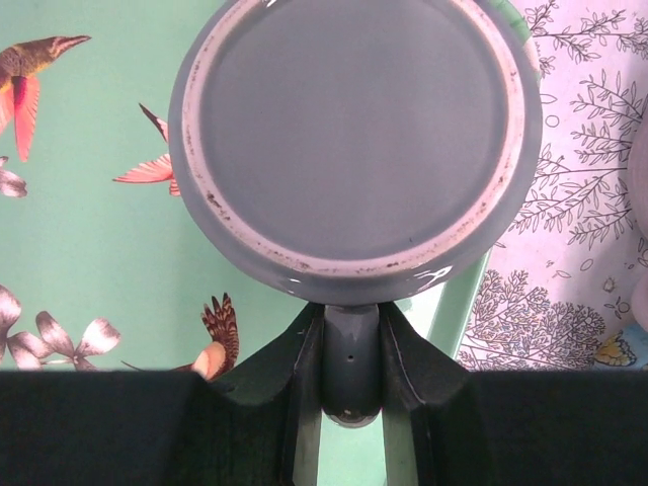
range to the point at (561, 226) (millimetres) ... 204
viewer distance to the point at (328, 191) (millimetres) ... 115
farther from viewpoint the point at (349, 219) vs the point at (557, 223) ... point at (557, 223)
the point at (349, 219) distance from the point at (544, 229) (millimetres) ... 137
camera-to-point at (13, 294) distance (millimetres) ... 236
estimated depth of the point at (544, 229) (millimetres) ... 205
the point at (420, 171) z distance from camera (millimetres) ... 112
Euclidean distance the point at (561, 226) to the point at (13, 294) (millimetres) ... 280
